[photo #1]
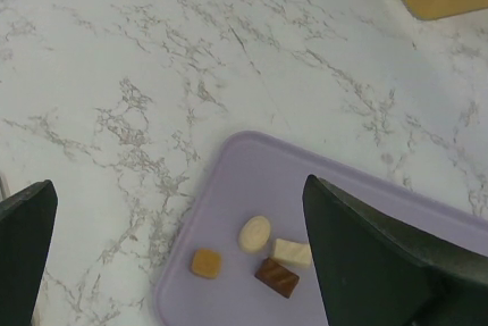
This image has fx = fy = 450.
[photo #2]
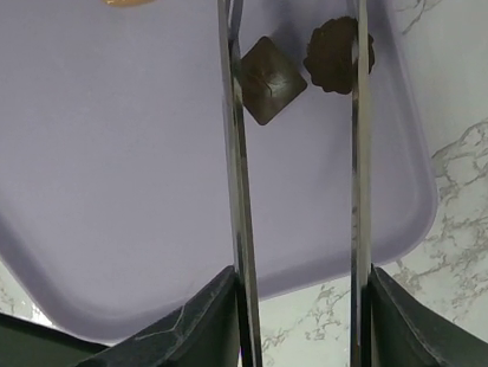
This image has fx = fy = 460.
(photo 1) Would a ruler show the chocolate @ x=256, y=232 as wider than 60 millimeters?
No.

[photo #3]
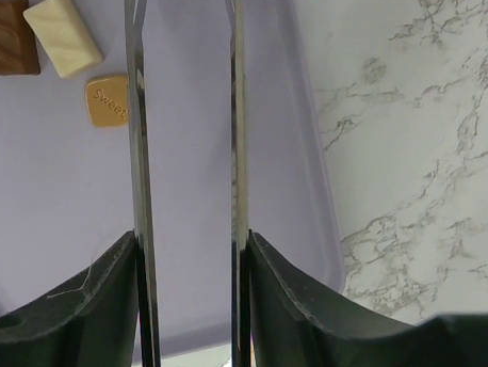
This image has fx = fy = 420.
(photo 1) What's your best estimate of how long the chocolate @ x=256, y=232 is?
Approximately 38 millimeters.

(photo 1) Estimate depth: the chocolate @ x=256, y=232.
Maybe 423 millimeters.

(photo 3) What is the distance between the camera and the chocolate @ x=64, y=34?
190 millimeters from the camera.

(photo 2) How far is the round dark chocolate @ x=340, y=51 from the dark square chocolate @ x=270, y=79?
Just about 31 millimeters.

